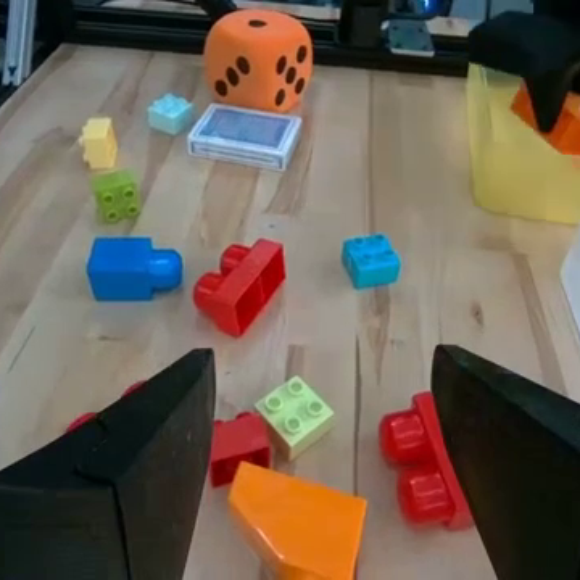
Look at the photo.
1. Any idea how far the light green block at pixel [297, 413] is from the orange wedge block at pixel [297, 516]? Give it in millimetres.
60
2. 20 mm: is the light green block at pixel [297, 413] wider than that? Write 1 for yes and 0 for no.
1
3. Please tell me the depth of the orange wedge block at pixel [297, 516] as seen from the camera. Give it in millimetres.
234
